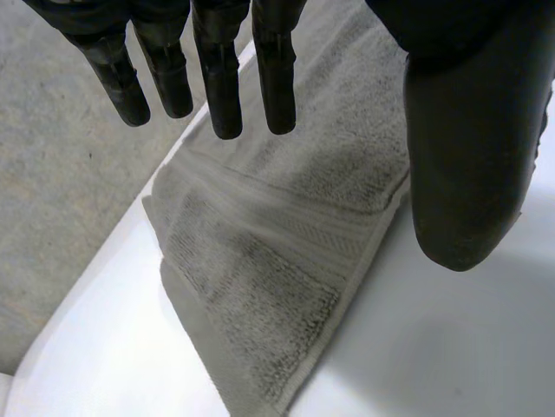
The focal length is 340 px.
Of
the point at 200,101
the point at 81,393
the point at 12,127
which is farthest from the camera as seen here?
the point at 200,101

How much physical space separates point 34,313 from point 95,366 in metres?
0.354

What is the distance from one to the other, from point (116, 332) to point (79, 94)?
1.407 feet

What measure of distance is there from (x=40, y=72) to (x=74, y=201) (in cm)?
20.3

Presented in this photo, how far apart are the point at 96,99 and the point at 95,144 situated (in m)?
0.075

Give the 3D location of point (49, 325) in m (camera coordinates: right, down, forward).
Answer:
(-0.366, 0.183, 0.540)

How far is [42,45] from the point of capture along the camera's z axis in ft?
1.699

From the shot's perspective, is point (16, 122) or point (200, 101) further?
point (200, 101)

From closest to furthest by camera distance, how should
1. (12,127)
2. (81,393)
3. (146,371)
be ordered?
(146,371), (81,393), (12,127)

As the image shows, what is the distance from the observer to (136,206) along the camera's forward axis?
0.574 meters

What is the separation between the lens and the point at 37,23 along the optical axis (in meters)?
0.512

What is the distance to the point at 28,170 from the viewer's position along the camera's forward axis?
1.726 feet

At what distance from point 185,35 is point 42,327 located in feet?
1.864

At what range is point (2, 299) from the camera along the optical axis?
0.527m

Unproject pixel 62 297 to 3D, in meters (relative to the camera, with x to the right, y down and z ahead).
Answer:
(-0.363, 0.145, 0.569)

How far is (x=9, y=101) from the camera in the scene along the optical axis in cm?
50.5

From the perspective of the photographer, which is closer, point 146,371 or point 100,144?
point 146,371

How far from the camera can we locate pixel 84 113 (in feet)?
1.827

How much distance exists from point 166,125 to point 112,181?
139 mm

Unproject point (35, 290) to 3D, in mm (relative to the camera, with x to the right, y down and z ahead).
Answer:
(-394, 129, 549)

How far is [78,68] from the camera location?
1.789ft

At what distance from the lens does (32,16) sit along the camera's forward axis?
0.508 metres
